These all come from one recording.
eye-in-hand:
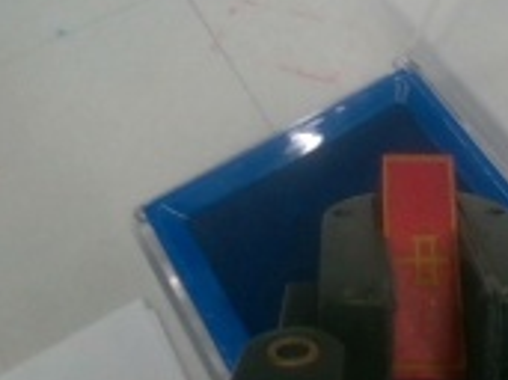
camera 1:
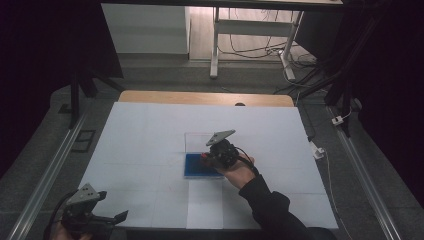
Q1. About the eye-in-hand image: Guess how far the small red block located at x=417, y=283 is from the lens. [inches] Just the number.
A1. 3.5

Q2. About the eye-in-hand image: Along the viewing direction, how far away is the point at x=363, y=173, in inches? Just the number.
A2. 6.5

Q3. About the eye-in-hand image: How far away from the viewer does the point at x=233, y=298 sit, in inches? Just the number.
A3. 6.1

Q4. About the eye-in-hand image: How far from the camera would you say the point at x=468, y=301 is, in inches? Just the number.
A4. 3.3

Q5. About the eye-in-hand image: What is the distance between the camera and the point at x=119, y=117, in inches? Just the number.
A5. 8.2

